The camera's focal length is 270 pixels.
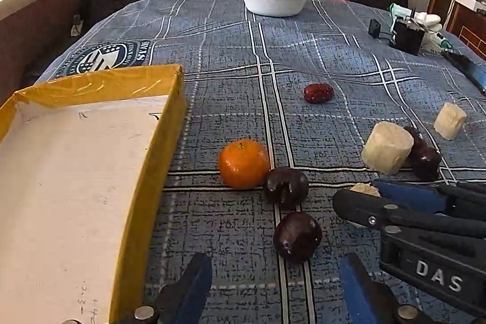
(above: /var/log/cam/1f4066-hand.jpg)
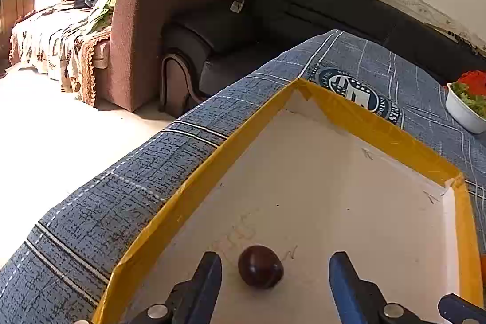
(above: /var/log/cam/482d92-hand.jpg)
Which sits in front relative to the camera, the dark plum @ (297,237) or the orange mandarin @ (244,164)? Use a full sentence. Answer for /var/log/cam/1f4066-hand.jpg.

Depth-wise, of the dark plum @ (297,237) and the orange mandarin @ (244,164), the nearer is the dark plum.

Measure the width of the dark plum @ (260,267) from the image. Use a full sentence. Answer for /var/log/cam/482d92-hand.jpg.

The dark plum @ (260,267) is approximately 0.028 m in width.

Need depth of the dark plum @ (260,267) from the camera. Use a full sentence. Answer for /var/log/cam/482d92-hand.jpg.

The dark plum @ (260,267) lies at roughly 0.153 m from the camera.

